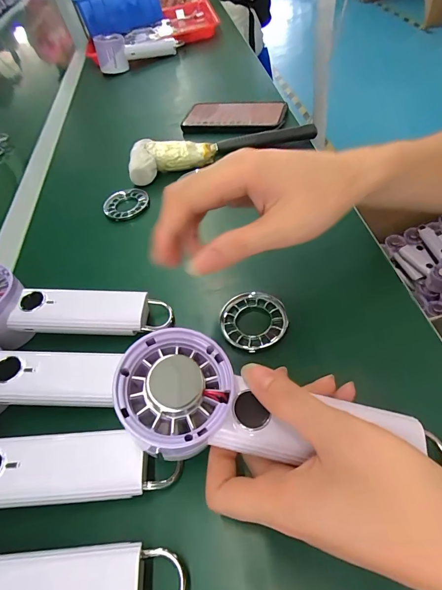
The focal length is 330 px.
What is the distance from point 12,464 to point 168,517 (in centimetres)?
10.6

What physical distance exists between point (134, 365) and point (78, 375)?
9.8 centimetres

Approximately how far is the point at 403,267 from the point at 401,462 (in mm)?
1175

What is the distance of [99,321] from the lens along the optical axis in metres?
0.287

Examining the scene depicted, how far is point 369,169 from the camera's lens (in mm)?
221

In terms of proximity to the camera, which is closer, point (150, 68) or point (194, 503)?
point (194, 503)

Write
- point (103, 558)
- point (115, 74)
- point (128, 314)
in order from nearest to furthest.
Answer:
point (103, 558) → point (128, 314) → point (115, 74)

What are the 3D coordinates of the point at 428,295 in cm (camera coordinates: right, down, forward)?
(64.7, 0.2, 104.4)

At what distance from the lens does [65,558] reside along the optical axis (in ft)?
0.615

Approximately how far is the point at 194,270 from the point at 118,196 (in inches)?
10.98

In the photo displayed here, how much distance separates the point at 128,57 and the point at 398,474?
0.896m

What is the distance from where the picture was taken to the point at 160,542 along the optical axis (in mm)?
211

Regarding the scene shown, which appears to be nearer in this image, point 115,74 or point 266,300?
point 266,300

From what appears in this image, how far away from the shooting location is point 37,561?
0.611ft

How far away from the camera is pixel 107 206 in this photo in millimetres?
425

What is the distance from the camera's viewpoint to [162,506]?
0.225 m

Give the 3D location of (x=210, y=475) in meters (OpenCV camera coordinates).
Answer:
(-0.006, 0.102, 0.190)

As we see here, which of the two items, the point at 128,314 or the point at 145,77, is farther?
the point at 145,77

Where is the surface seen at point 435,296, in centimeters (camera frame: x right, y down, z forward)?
(66.1, 0.5, 103.2)

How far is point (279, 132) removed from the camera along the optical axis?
45.1 centimetres

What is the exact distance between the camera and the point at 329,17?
77.3 centimetres

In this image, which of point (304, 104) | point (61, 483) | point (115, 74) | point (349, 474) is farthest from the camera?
point (304, 104)

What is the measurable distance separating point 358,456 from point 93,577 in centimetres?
15.6
